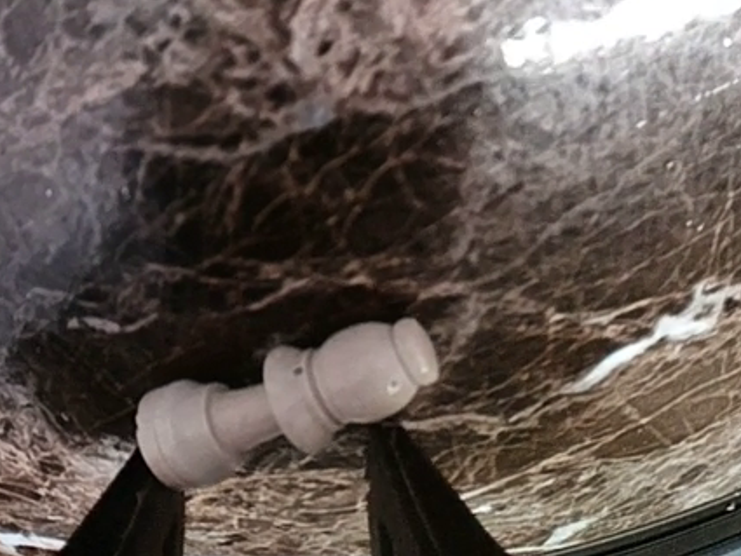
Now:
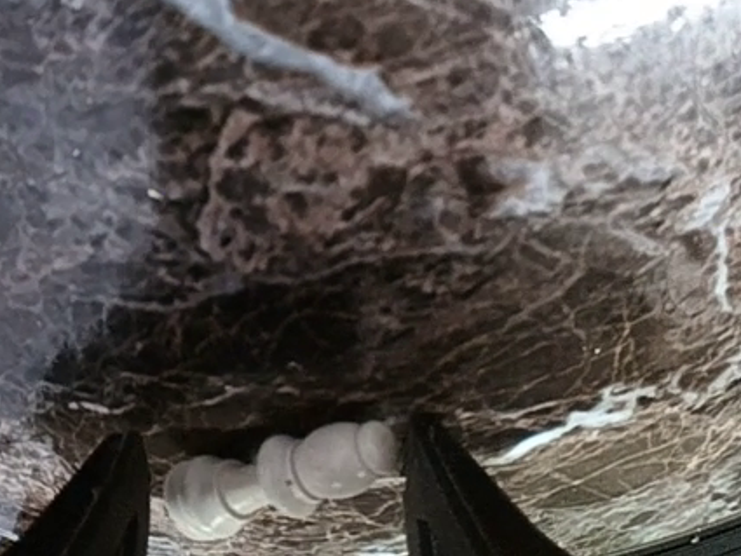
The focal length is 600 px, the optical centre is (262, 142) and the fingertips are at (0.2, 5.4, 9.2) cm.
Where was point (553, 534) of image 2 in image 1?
[603, 495]
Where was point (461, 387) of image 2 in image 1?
[559, 275]
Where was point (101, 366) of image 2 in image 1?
[122, 257]
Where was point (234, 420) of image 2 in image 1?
[282, 333]
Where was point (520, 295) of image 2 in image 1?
[638, 142]
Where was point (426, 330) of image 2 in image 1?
[536, 187]
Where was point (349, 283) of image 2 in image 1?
[463, 113]
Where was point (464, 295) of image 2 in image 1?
[583, 137]
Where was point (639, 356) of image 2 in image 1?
[735, 240]
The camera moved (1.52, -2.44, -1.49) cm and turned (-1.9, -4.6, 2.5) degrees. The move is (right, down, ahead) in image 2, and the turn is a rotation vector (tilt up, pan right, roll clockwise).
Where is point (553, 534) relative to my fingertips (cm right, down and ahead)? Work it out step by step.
Match in image 1: (603, 495)
Lens distortion: too large to triangulate
Estimated depth ≈ 11.2 cm
Right of the camera ≈ 7.1 cm
Down from the camera ≈ 9.5 cm
Offset = (right, down, depth) - fingertips = (7.1, 9.5, 11.2) - (0.2, 5.4, 9.2) = (6.9, 4.1, 2.0) cm
Between the fingers? no
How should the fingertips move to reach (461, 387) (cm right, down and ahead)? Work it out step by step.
Match in image 1: (559, 275)
Lens distortion: large, but it has little effect on this depth
Without the rotation = (559, 275) rotated by (1.9, 4.6, -2.5) degrees = (625, 245)
Shift in x = 625 - 461 = 164 px
Pixels from centre = 625 - 262 = 363 px
Depth = (focal length × move right - pixels from centre × move ahead) / shift = (600 × 1.52 - 363 × (-1.49)) / 164 = (912 - (-540.87)) / 164 = 1452.87 / 164 = 8.9 cm
Right of the camera ≈ 3.2 cm
Down from the camera ≈ 4.0 cm
Offset = (right, down, depth) - fingertips = (3.2, 4.0, 8.9) - (0.2, 5.4, 9.2) = (3.0, -1.4, -0.3) cm
Between the fingers? maybe
